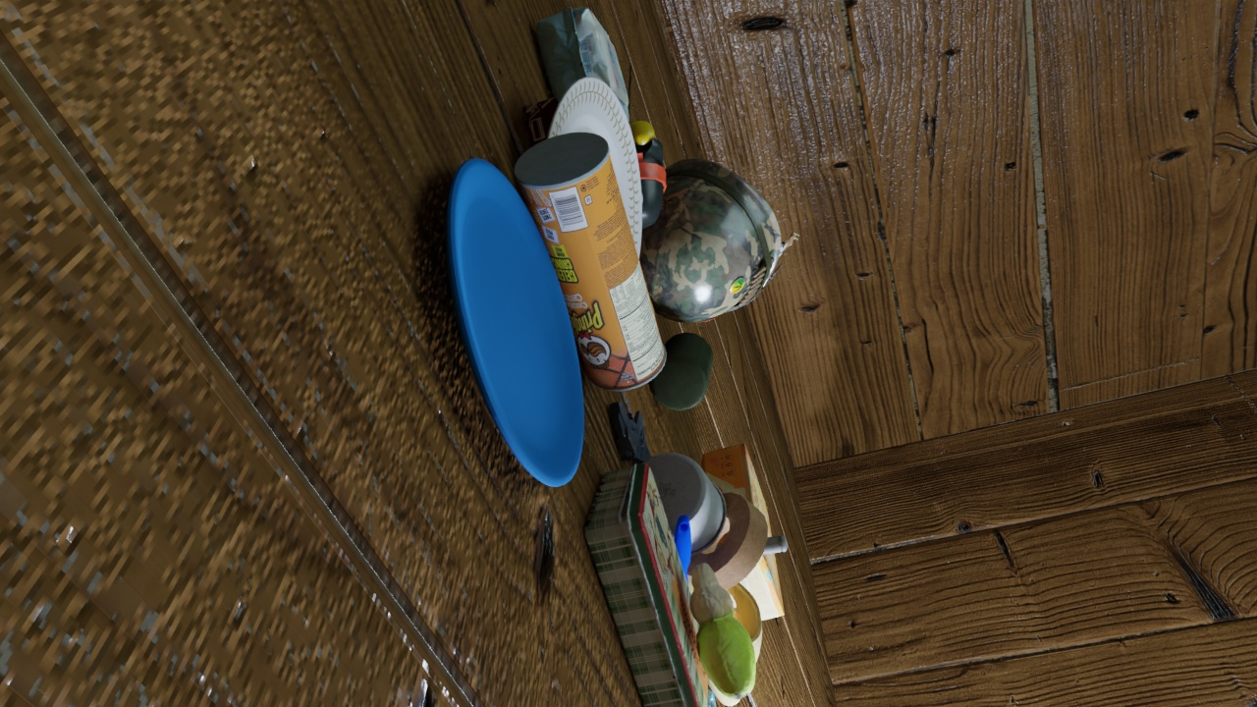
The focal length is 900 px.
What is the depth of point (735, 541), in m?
0.872
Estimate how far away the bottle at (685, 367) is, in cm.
119.1
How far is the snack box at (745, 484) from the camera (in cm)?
123.9
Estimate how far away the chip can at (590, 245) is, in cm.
75.0
